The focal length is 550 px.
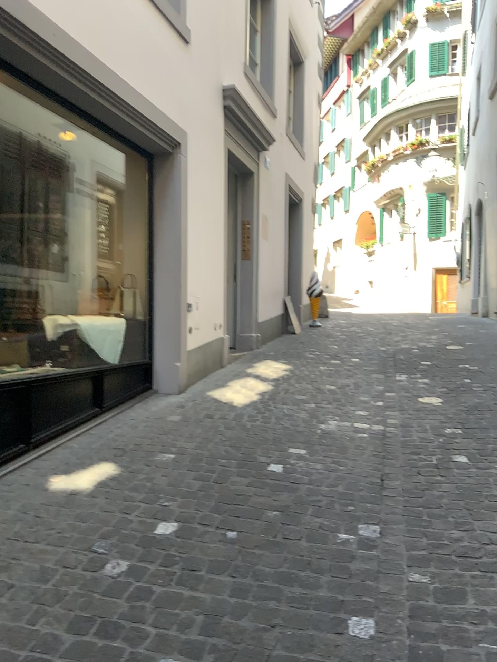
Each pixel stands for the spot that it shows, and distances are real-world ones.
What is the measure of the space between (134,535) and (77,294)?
8.98 ft

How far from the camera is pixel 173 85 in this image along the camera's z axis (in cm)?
463

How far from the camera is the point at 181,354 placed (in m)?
4.82

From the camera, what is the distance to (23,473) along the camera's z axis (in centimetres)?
302

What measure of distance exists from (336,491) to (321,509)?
0.73ft

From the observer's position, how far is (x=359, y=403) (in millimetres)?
4395

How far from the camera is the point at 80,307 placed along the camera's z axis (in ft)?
15.3

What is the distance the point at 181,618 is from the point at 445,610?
2.96 ft

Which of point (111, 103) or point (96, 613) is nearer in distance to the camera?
point (96, 613)

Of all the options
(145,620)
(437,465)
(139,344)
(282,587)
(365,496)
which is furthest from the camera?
(139,344)

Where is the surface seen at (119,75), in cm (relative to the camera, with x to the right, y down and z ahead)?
(-86, -168, 365)

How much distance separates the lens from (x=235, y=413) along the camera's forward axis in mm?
4137

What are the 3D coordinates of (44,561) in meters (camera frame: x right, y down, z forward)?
(-0.81, 0.92, 2.18)

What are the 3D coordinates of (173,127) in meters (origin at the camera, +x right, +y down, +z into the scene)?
(-0.63, -1.68, 4.57)

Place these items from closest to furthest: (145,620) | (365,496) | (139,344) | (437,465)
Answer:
(145,620)
(365,496)
(437,465)
(139,344)

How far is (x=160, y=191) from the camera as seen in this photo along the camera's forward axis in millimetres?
4852

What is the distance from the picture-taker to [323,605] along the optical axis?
6.36ft

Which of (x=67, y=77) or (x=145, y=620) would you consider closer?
(x=145, y=620)

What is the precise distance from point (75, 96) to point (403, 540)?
323 cm

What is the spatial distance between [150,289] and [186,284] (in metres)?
0.38

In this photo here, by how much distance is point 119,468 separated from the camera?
3.10 metres

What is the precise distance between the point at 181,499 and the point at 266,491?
0.43 metres

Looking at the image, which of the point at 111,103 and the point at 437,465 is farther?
the point at 111,103
